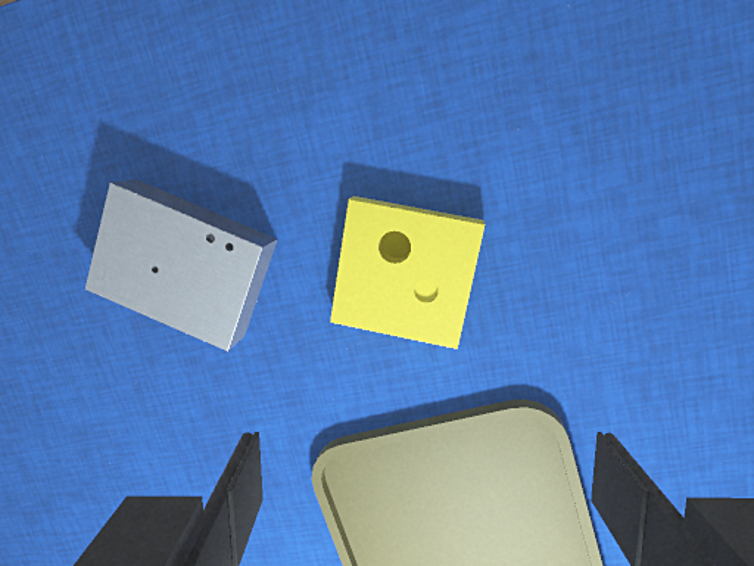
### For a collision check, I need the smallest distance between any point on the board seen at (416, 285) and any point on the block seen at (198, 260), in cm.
5

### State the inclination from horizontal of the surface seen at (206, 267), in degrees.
0

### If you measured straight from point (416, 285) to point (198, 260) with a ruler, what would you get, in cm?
15

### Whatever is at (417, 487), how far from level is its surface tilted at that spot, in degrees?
0

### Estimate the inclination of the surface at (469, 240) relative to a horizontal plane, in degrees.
0

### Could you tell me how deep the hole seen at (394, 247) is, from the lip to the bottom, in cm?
2

